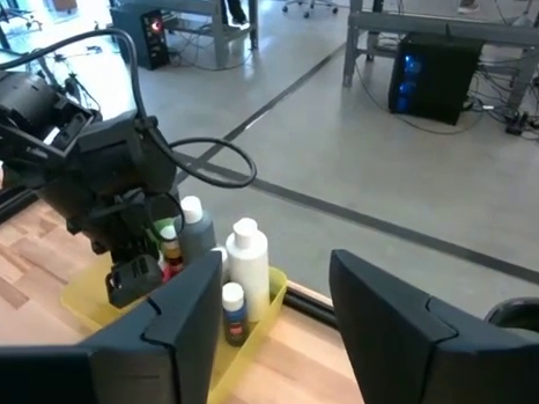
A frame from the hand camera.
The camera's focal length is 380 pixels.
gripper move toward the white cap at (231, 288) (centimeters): left by 3, down by 19, forward by 28
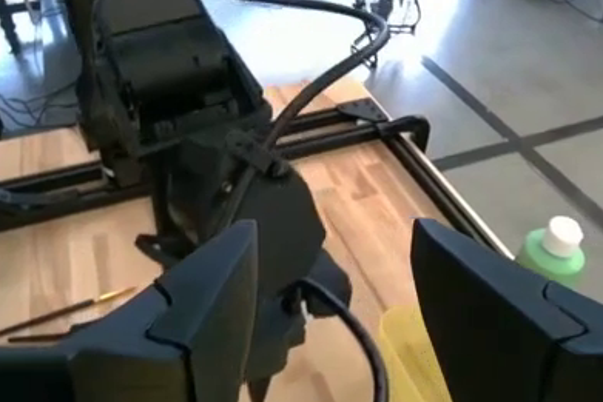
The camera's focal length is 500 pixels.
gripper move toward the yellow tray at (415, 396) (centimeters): right by 9, down by 28, forward by 23
